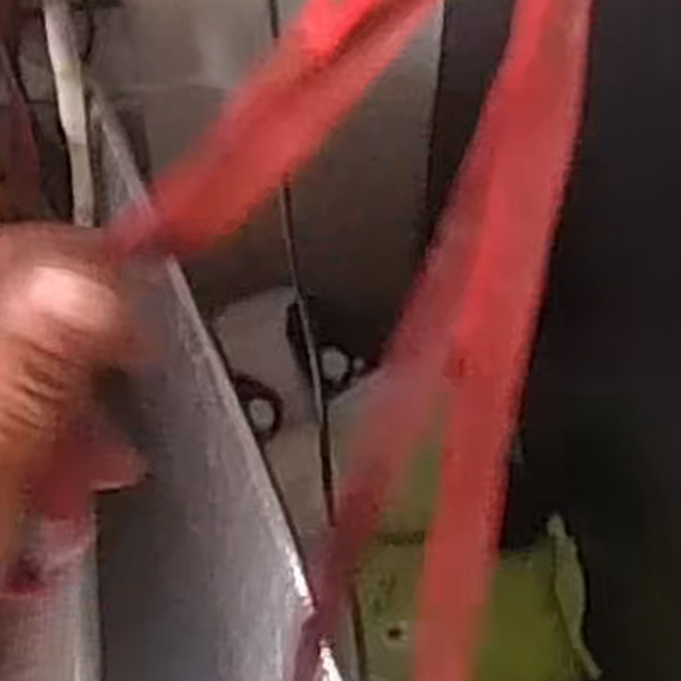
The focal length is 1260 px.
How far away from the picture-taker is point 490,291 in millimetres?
372

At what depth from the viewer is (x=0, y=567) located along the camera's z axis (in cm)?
32.2

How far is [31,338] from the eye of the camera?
0.968 feet

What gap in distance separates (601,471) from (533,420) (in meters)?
0.050

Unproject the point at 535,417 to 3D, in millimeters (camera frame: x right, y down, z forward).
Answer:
(110, 42, 754)

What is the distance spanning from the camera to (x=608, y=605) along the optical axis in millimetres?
728

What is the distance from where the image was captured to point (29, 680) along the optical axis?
0.644 meters

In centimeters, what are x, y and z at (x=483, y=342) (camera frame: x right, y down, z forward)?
(4.1, 0.0, 38.0)

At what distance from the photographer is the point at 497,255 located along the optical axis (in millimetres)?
366

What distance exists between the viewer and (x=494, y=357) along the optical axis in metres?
0.382

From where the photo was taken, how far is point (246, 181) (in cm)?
29.5

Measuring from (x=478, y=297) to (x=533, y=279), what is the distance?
17mm

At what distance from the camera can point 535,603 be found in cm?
74.5

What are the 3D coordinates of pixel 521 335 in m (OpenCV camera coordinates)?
(0.052, -0.002, 0.377)
